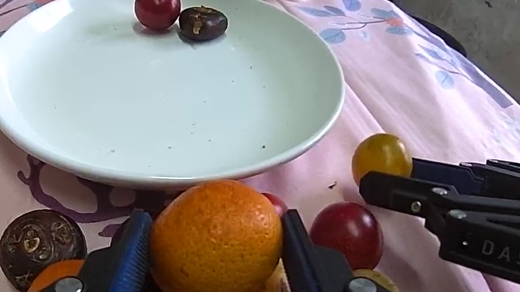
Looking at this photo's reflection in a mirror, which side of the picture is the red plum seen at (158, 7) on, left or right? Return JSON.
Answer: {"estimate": "right"}
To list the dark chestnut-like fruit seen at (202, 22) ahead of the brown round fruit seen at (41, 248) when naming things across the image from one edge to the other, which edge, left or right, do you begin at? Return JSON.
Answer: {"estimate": "right"}
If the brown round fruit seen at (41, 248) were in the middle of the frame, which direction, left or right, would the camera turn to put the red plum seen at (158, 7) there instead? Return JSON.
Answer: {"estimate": "right"}
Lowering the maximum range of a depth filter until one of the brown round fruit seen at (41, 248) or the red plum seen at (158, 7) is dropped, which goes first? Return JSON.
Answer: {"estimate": "the red plum"}
